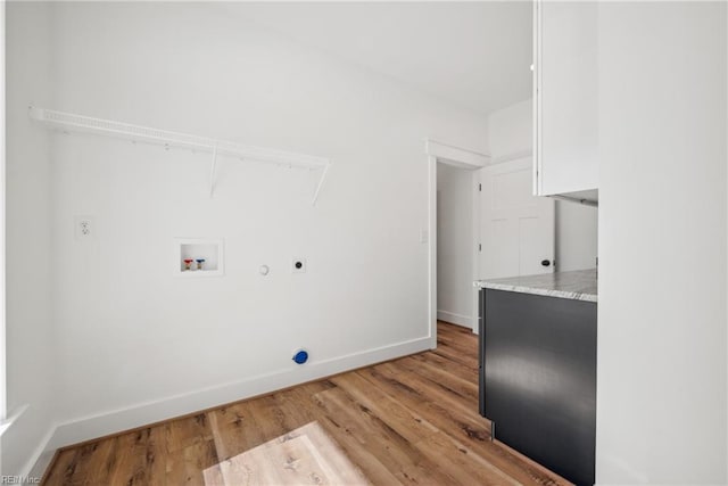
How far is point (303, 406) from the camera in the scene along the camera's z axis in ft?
6.53

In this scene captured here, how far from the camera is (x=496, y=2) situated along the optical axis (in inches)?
76.0

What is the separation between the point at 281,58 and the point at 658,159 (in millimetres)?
2259

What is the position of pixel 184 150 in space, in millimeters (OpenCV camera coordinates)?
(-1082, -557, 1880)

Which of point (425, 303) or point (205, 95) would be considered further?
point (425, 303)

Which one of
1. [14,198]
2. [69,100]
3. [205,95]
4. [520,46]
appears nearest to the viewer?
[14,198]

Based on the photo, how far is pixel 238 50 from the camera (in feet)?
6.84

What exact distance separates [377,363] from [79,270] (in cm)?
212

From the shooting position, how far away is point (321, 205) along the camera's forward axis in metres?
2.40

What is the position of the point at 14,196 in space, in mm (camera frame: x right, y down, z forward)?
(-1436, -191, 1277)

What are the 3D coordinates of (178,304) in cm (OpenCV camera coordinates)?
(-112, 37, 187)

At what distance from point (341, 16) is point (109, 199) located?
1.81m

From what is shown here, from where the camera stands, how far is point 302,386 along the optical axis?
2.28 metres

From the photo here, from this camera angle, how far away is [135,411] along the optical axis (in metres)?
1.74

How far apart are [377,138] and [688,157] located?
213 cm

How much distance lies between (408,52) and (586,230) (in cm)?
228

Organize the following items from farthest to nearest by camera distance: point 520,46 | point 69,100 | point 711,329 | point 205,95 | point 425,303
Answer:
point 425,303 → point 520,46 → point 205,95 → point 69,100 → point 711,329

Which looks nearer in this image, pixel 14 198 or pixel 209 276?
pixel 14 198

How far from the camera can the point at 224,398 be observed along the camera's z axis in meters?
2.00

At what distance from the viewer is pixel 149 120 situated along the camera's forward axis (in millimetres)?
1795

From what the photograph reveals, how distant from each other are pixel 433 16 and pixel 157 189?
2065 millimetres

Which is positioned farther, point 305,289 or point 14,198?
point 305,289

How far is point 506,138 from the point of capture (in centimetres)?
339
